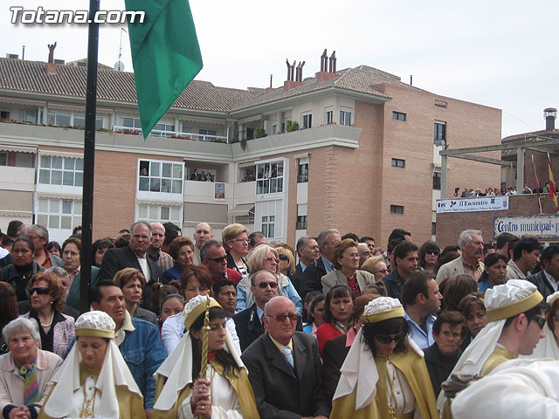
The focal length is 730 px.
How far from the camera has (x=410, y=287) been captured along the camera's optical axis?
21.9 feet

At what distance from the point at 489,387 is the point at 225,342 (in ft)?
10.7

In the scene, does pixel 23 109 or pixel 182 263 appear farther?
pixel 23 109

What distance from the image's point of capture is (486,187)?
4909 centimetres

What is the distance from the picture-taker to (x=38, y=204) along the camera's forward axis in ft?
145

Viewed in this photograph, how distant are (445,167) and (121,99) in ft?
69.6

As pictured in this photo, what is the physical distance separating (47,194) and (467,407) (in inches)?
1743

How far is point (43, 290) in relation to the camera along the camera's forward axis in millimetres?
6449

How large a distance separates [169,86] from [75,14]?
236 centimetres

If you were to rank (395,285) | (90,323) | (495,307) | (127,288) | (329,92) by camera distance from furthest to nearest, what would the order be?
(329,92)
(395,285)
(127,288)
(90,323)
(495,307)

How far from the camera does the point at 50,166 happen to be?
4462 cm

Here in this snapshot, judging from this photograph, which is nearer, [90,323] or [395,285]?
[90,323]

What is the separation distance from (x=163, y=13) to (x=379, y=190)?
37921mm

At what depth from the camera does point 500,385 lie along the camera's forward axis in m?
2.50

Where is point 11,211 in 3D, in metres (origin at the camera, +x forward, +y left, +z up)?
(43.09, 15.88, -0.13)

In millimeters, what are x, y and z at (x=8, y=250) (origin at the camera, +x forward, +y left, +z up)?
(10344, 3860, -591)

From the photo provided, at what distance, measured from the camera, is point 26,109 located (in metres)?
46.5

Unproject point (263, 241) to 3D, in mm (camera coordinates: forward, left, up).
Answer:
(11062, 246, -485)

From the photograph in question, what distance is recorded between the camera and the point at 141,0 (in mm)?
6625

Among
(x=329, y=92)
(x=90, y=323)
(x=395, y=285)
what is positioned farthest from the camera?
(x=329, y=92)

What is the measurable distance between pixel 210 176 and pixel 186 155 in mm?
2277

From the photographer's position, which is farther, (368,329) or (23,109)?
(23,109)

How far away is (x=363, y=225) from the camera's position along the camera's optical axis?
4325 centimetres
